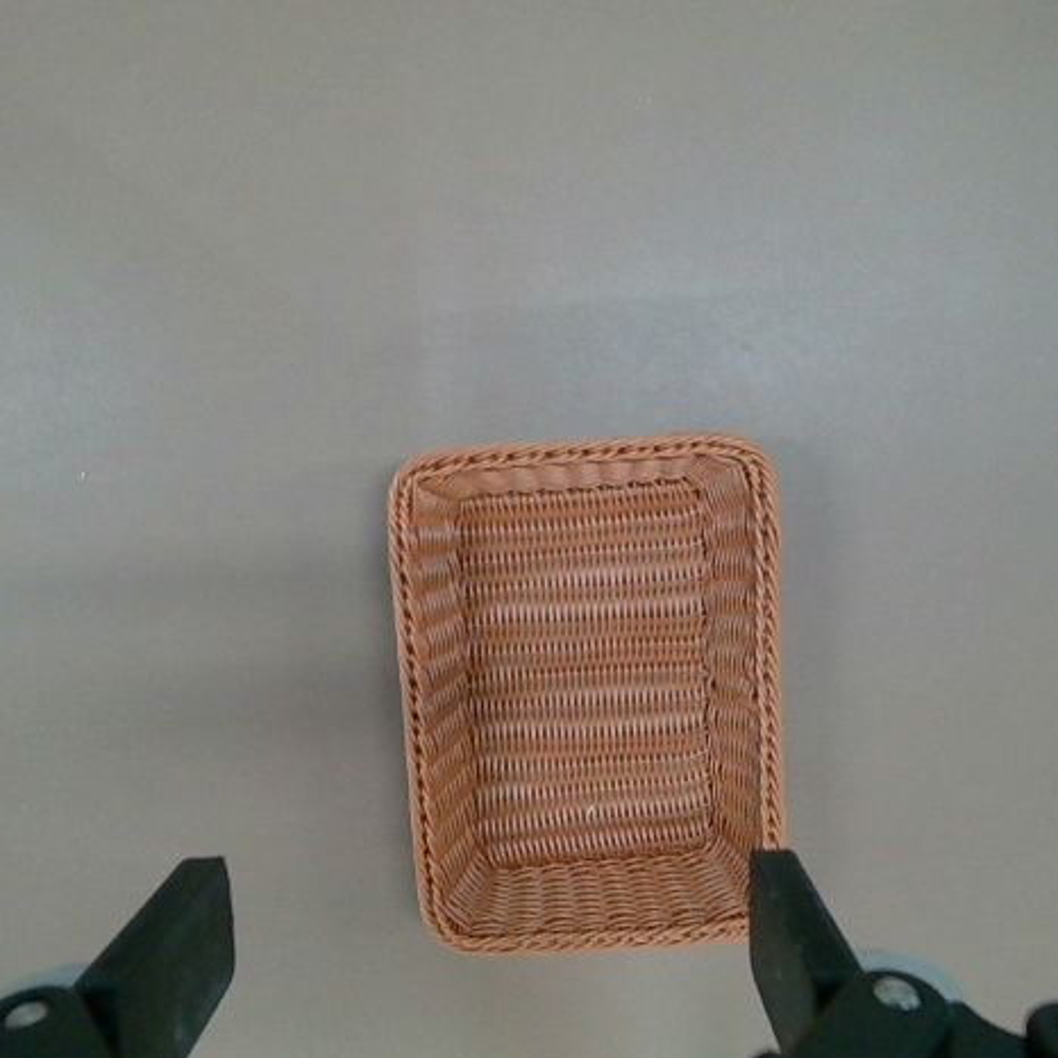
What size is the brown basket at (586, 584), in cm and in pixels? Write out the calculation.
True size: about 32.7 cm
Opposite edges: (578, 442), (609, 945)
Size in pixels = sqrt((609 - 578)^2 + (945 - 442)^2) = 504 px
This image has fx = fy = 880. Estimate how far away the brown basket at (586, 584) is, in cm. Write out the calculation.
Depth = focal length * true size / size in pixels = 880 * 32.7 / 504 = 57.1 cm
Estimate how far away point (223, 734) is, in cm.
62.7
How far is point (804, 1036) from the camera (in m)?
0.100
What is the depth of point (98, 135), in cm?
57.6
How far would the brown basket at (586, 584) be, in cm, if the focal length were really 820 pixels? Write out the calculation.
Depth = focal length * true size / size in pixels = 820 * 32.7 / 504 = 53.2 cm
